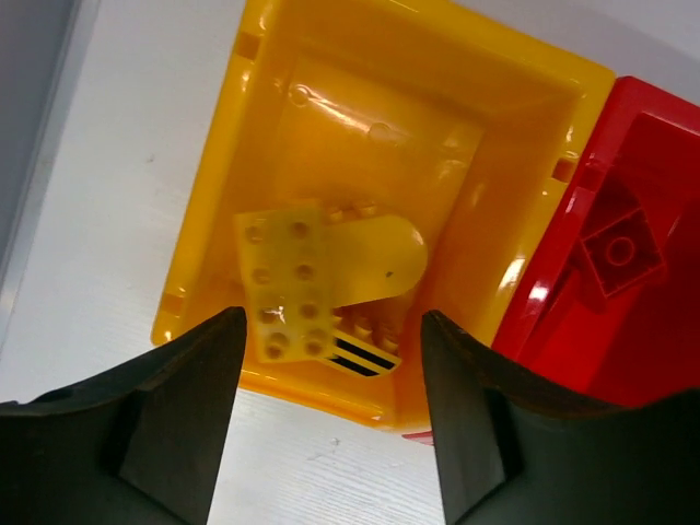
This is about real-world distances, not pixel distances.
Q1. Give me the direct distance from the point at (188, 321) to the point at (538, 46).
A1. 15 centimeters

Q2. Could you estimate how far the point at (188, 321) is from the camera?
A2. 16 centimeters

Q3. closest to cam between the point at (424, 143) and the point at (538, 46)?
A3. the point at (538, 46)

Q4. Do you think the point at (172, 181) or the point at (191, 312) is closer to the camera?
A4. the point at (191, 312)

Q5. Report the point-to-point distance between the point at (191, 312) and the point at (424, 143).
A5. 13 centimeters

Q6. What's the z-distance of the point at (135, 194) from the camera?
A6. 21 centimeters

